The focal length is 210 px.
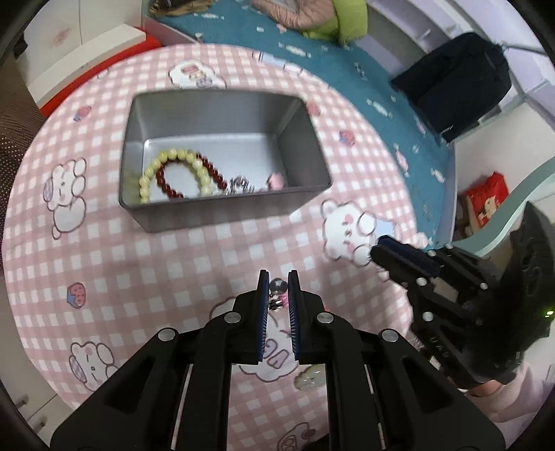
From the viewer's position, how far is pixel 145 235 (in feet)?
0.507

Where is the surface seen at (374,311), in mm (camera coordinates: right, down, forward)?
(116, 105, 220)

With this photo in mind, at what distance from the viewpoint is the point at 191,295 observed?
158mm

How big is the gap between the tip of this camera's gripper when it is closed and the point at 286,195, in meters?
0.056

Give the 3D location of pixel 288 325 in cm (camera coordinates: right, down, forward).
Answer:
(1.0, 9.4, 18.1)

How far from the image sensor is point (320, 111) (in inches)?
10.53

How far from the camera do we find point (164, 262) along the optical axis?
15.6 centimetres

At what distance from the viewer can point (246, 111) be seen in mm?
175

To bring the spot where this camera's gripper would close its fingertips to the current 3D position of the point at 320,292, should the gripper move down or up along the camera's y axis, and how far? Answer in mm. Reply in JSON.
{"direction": "down", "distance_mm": 34}

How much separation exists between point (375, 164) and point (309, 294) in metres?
0.255

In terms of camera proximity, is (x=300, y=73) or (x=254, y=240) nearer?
(x=254, y=240)

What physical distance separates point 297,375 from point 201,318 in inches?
4.28

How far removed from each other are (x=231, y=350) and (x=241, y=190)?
149 millimetres

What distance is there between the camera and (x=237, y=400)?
143 millimetres

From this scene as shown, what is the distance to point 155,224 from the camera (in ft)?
0.454

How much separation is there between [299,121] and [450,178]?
49.10 inches

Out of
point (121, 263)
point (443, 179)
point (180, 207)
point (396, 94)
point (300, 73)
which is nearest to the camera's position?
point (180, 207)

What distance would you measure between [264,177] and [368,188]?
14.4cm

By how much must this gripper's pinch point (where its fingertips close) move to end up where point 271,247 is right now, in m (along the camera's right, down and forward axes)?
(-0.005, -0.013, 0.063)

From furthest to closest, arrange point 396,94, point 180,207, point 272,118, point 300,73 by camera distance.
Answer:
1. point 396,94
2. point 300,73
3. point 272,118
4. point 180,207

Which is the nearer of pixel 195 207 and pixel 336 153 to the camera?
pixel 195 207

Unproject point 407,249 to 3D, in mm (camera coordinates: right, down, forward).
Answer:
(104, 21, 147)

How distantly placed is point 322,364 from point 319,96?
0.348 metres

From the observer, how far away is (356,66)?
3.082ft

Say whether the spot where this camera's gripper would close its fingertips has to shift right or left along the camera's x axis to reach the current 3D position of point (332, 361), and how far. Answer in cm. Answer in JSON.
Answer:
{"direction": "right", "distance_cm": 1.8}

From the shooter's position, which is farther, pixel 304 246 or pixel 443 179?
pixel 443 179

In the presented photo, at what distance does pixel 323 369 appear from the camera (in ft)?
0.584
